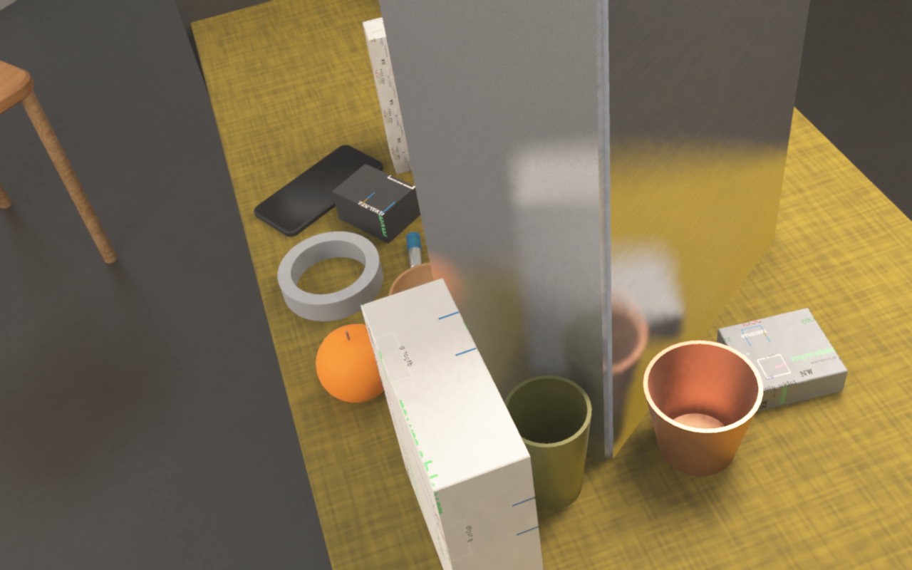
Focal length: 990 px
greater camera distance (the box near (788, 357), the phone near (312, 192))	The phone
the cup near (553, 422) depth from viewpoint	788 millimetres
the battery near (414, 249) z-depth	1001 millimetres
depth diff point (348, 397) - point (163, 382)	-1006 millimetres
